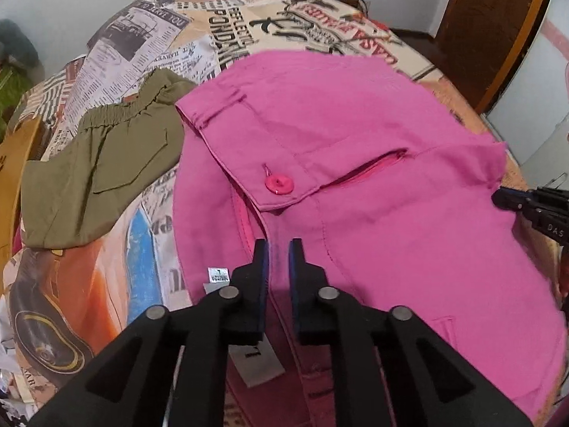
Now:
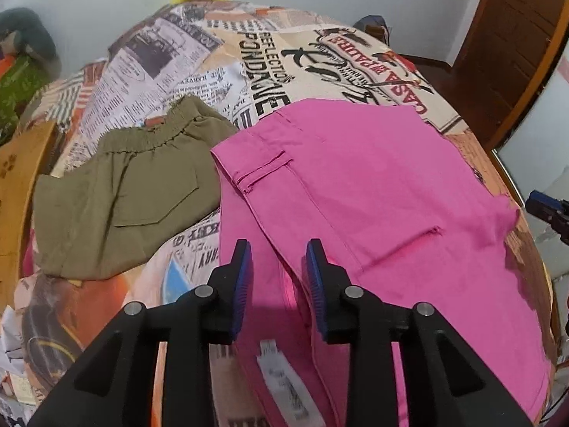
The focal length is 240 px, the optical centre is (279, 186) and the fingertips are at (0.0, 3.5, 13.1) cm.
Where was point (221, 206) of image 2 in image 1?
[183, 149]
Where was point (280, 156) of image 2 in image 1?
[235, 94]
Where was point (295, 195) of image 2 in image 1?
[247, 122]
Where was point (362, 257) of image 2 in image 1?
[321, 176]
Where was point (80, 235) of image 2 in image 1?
[61, 207]
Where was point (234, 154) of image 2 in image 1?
[194, 101]
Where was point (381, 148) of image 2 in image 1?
[340, 82]
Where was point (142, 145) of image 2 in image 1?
[118, 118]
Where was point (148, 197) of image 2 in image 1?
[123, 162]
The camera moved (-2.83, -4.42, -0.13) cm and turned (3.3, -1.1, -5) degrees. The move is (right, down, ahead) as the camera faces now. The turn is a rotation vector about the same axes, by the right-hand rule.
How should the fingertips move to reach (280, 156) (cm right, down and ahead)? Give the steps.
In image 1: (235, 94)
Lens distortion: too large to triangulate
Depth by eye: about 19.8 cm
Right of the camera = (x - centre x) * depth / focal length = (280 - 279) * 19.8 / 240 = 0.1 cm
Down from the camera = (y - centre y) * depth / focal length = (156 - 186) * 19.8 / 240 = -2.5 cm
Offset = (right, down, depth) - fingertips = (0.1, -2.5, 19.8) - (0.0, 3.5, 13.1) = (0.1, -6.0, 6.7) cm
If I closed now, would that point be between the fingertips? no
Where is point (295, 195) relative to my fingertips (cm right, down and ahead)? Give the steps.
In image 1: (247, 122)
Lens distortion: small
With the camera's turn undone = (247, 122) rotated by (-3.3, 1.1, 5) degrees = (257, 134)
Disparity in y = 134 - 195 = -61 px
Pixels from centre = 134 - 186 = -52 px
Depth = (focal length * move down - pixels from centre * move ahead) / disparity = (240 * (-4.42) - (-52) * (-0.13)) / (-61) = (-1060.8 - 6.76) / (-61) = -1067.56 / (-61) = 17.5 cm
Right of the camera = (x - centre x) * depth / focal length = (295 - 279) * 17.5 / 240 = 1.2 cm
Down from the camera = (y - centre y) * depth / focal length = (195 - 186) * 17.5 / 240 = 0.7 cm
Offset = (right, down, depth) - fingertips = (1.2, 0.7, 17.5) - (0.0, 3.5, 13.1) = (1.2, -2.8, 4.4) cm
If I closed now, would that point be between the fingertips? no
